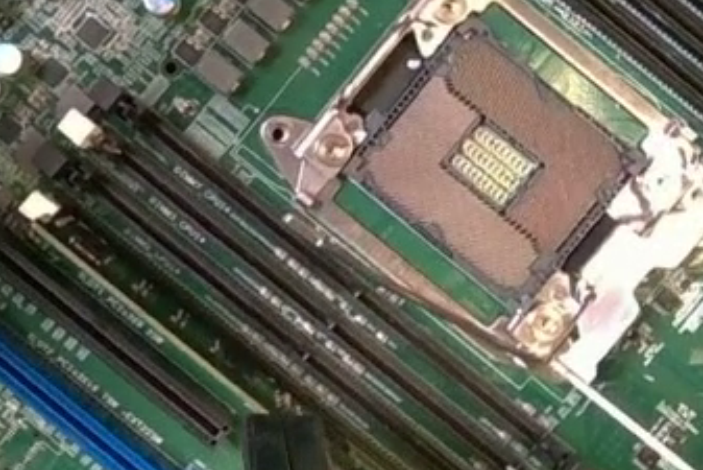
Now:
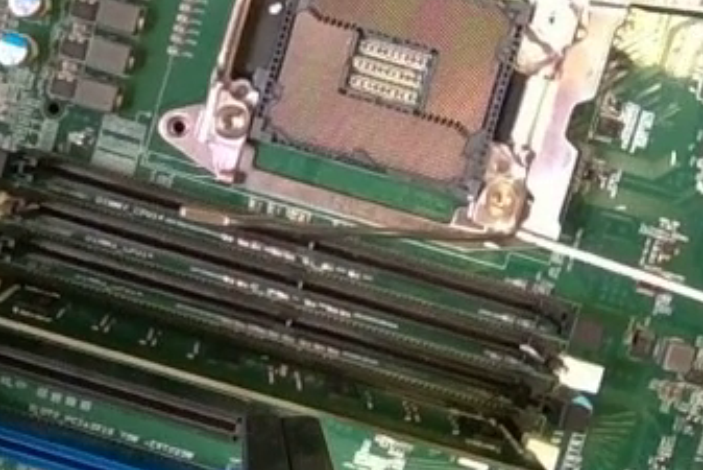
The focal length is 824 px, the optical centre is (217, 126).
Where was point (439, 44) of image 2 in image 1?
[548, 160]
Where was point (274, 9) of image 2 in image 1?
[412, 64]
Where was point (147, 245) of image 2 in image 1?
[204, 229]
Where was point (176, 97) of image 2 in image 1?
[288, 105]
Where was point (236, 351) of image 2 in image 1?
[250, 363]
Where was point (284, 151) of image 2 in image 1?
[367, 197]
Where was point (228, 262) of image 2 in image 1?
[273, 276]
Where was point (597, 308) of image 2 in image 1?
[590, 461]
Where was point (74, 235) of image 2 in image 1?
[140, 191]
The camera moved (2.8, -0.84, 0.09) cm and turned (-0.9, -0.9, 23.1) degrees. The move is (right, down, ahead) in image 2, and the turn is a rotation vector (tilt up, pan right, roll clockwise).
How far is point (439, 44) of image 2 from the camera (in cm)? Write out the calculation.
Same point in image 1: (548, 160)
Lens distortion: small
Corrected for the turn = (548, 160) rotated by (0.9, 0.9, -23.1) degrees = (547, 11)
Disparity in x = 547 - 439 = 108 px
Pixels from centre = 547 - 217 = 330 px
Depth = (focal length · move right - pixels from centre · move ahead) / disparity = (824 · 2.8 - 330 · 0.09) / 108 = (2307.2 - 29.7) / 108 = 2277.5 / 108 = 21.1 cm
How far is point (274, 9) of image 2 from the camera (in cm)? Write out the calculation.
Same point in image 1: (412, 64)
Lens distortion: small
Corrected for the turn = (412, 64) rotated by (0.9, 0.9, -23.1) degrees = (383, -23)
Disparity in x = 383 - 274 = 109 px
Pixels from centre = 383 - 217 = 166 px
Depth = (focal length · move right - pixels from centre · move ahead) / disparity = (824 · 2.8 - 166 · 0.09) / 109 = (2307.2 - 14.94) / 109 = 2292.26 / 109 = 21.0 cm
